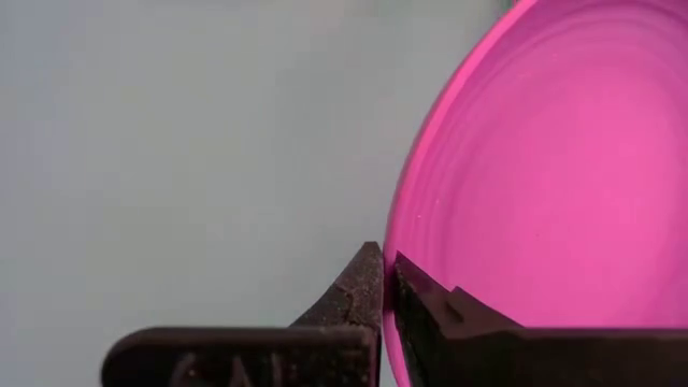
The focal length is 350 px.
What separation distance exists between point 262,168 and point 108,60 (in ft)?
0.488

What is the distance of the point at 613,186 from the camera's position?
14.8cm

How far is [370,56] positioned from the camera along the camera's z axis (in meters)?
0.354

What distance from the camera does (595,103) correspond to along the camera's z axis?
0.458ft

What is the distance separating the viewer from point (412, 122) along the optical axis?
34.5 cm

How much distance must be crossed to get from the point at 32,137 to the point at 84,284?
0.112m

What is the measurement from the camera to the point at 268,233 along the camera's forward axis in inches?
10.70

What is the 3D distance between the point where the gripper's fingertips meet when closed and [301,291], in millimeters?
172

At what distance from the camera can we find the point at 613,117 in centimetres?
14.3

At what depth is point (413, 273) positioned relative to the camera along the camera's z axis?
82 mm

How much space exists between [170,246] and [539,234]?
0.762 ft

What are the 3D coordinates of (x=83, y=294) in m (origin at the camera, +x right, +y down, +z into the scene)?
(-0.172, 0.064, 0.225)

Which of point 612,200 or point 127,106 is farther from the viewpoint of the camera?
point 127,106

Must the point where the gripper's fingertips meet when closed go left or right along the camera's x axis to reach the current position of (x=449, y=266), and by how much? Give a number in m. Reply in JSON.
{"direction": "right", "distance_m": 0.028}

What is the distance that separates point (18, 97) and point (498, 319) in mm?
335

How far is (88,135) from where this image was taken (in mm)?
254

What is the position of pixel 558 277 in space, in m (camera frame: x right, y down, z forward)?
(0.090, 0.035, 0.146)

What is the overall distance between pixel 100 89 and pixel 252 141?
120 millimetres

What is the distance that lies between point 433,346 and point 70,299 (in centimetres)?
25.5

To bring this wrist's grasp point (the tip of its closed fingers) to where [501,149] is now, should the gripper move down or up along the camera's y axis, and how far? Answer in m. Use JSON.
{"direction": "up", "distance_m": 0.036}

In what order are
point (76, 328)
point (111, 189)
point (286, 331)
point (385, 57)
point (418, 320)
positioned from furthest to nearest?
point (385, 57)
point (111, 189)
point (76, 328)
point (418, 320)
point (286, 331)

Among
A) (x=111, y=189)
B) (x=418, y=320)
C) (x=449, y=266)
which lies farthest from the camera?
(x=111, y=189)

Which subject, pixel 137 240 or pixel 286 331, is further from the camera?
pixel 137 240

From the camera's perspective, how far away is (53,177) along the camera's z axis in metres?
0.239

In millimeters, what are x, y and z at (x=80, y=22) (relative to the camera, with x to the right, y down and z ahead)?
(-214, -140, 277)

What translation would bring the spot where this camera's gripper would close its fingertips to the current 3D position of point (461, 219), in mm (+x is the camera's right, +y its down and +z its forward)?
(33, -10, 21)

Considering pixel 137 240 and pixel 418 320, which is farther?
pixel 137 240
